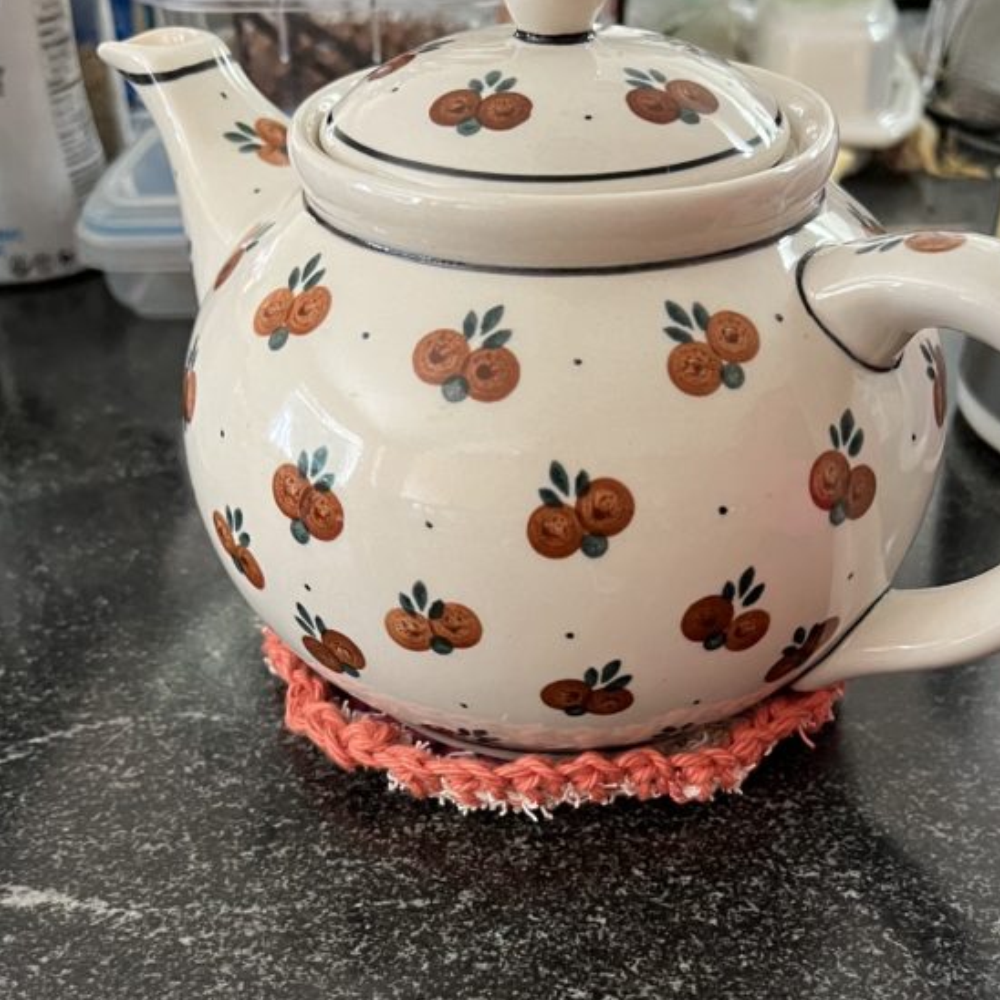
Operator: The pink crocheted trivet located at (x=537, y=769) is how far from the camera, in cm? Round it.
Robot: 56cm.
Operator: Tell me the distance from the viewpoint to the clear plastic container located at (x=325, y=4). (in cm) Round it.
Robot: Looks like 78cm.
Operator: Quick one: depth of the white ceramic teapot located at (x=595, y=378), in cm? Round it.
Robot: Roughly 50cm.
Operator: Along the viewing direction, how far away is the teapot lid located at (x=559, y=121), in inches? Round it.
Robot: Depth: 20in.
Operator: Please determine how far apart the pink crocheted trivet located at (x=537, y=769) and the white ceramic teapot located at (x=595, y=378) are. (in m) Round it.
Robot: They're about 0.11m apart.
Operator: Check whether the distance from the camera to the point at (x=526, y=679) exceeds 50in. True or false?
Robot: false
